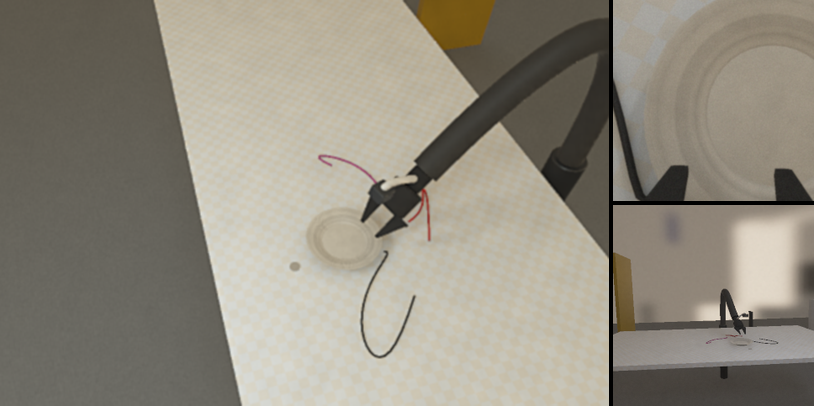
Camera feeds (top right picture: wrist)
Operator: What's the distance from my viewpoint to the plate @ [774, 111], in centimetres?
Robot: 18.9 cm.
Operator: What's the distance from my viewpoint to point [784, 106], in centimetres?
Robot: 19.0 cm.
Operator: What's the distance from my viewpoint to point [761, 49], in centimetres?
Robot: 19.4 cm.
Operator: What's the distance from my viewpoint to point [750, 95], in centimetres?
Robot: 18.9 cm.
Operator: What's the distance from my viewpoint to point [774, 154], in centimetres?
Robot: 18.5 cm.
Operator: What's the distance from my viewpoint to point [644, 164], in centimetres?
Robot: 18.4 cm.
